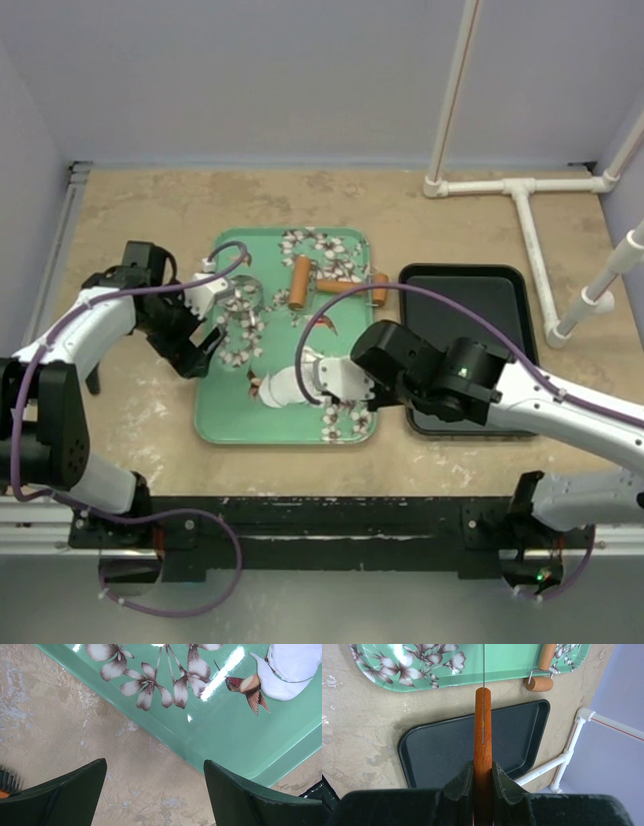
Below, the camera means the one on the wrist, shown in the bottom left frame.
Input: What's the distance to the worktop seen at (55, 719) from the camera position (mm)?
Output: Approximately 165 mm
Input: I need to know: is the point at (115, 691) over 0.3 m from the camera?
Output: No
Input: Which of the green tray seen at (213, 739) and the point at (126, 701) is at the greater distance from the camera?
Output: The green tray seen at (213, 739)
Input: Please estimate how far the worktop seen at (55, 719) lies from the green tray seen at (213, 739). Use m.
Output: Approximately 0.167 m
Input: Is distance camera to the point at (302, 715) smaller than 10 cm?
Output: No
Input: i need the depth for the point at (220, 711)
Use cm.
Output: Approximately 17.4 cm
